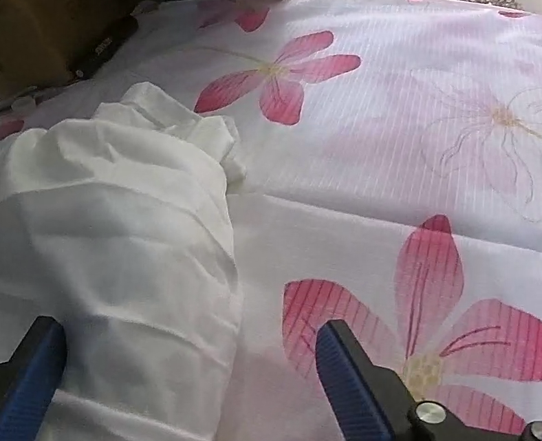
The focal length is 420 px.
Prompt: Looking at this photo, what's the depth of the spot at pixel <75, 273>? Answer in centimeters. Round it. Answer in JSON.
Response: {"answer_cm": 11}

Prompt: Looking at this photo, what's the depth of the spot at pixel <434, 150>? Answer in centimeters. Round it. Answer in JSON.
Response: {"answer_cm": 19}

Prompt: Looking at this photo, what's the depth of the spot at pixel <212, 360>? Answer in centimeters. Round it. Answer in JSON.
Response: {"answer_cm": 12}

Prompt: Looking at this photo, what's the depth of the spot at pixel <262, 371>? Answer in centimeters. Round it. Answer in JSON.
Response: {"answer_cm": 14}

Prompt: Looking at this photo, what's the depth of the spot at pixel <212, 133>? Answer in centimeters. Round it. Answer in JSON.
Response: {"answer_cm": 19}

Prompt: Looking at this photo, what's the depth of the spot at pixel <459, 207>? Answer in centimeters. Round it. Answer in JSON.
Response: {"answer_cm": 16}

